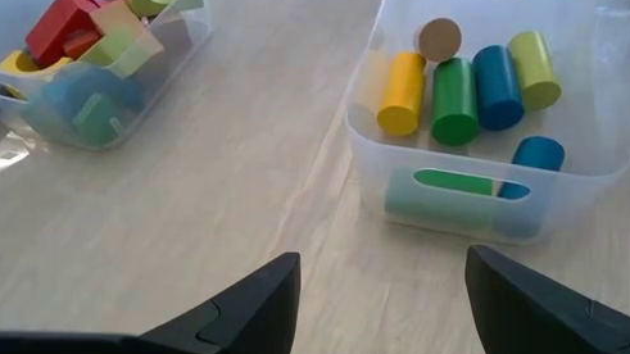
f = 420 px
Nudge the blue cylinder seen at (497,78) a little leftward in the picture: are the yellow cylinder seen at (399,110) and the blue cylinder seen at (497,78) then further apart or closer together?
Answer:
closer together
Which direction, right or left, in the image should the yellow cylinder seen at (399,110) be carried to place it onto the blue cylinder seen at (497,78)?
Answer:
right
